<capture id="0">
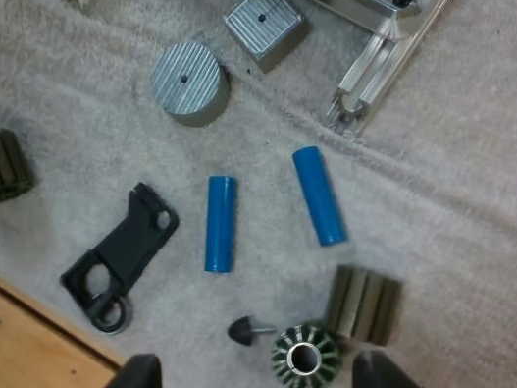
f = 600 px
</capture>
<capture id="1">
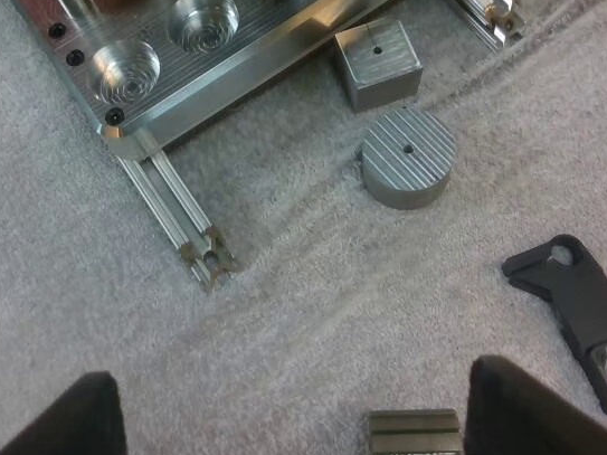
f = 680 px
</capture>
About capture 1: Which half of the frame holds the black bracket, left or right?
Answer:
Right
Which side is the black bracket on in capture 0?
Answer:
Left
